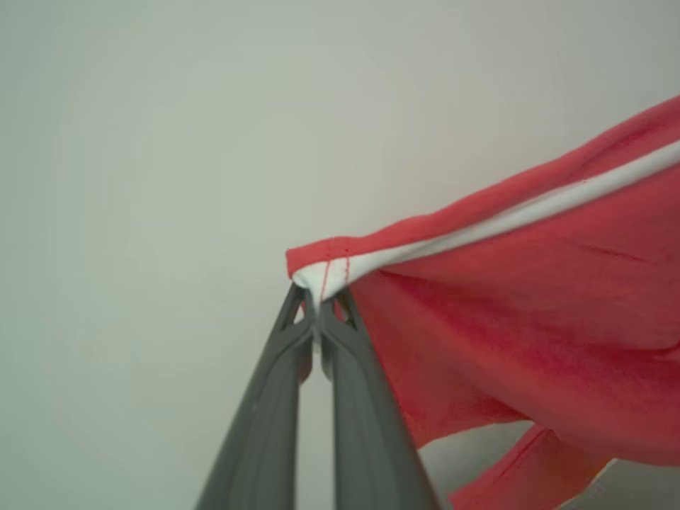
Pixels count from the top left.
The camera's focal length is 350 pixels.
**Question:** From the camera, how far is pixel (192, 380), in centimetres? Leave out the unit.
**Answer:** 26

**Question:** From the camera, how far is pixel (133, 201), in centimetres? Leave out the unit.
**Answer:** 23

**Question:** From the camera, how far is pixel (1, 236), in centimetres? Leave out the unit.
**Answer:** 19

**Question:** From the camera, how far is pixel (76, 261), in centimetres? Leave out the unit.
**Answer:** 21

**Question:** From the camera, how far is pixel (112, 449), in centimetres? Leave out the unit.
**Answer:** 24

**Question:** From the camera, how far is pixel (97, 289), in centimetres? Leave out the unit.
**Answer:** 22

